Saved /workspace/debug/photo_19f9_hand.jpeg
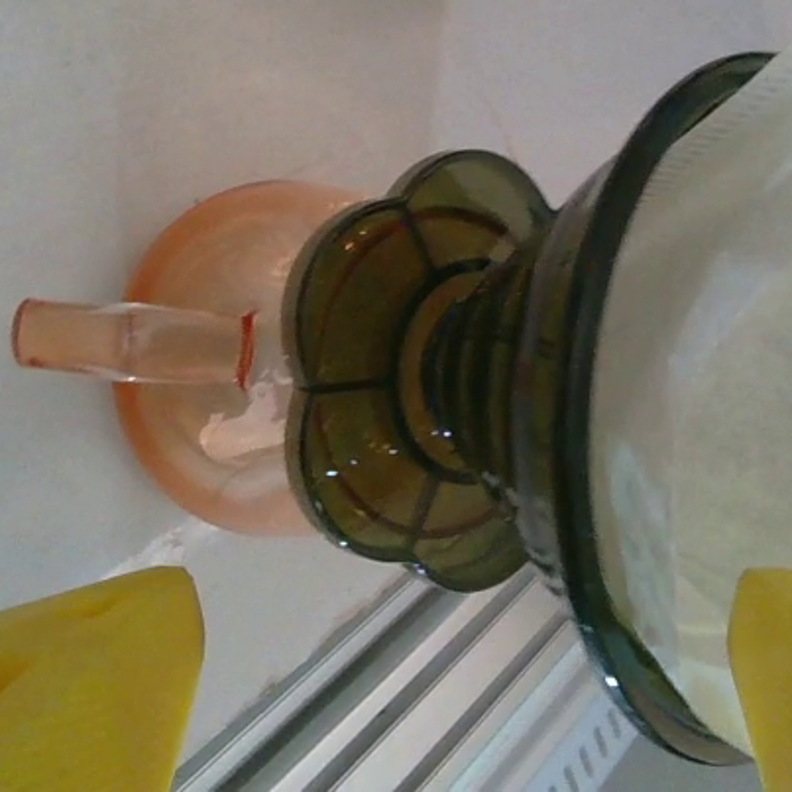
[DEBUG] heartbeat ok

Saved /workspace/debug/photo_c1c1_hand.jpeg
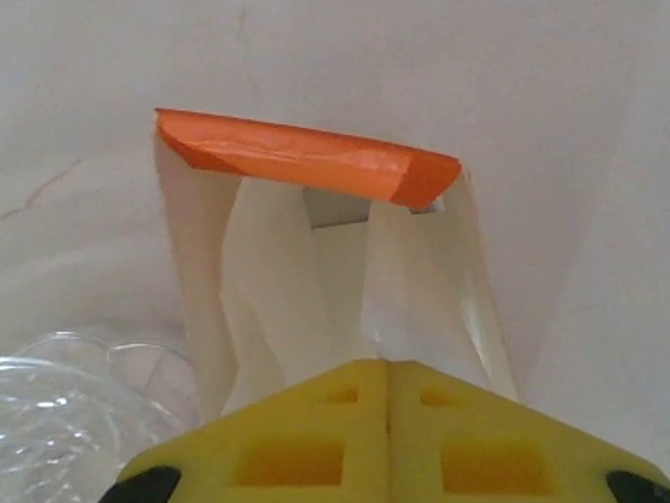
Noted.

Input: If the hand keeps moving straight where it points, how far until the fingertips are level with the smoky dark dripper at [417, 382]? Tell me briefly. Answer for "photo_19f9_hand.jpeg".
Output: 7.0 centimetres forward.
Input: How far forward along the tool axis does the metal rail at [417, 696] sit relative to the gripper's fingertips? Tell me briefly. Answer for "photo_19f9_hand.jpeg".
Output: Roughly 12.2 centimetres ahead of the tips.
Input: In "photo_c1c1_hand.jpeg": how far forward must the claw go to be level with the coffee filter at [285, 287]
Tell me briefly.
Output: Approx. 11.1 centimetres.
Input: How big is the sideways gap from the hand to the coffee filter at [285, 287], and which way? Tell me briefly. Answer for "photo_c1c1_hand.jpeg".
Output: Around 3.4 centimetres to the left.
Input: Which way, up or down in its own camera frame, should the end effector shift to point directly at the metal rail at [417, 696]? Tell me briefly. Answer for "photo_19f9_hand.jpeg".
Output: Needs to go down.
